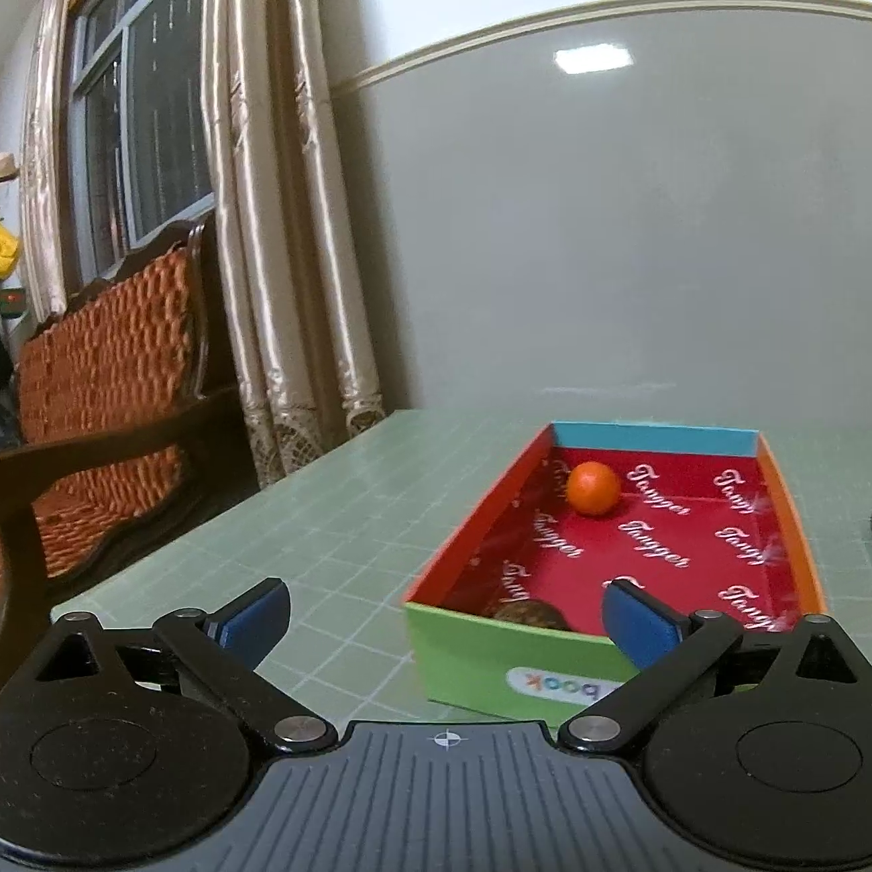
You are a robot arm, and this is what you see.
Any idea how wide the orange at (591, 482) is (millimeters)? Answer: 37 mm
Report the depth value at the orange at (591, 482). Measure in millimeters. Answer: 332 mm
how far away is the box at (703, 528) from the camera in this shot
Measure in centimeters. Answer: 30.8 cm
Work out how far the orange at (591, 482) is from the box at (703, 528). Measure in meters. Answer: 0.085 m
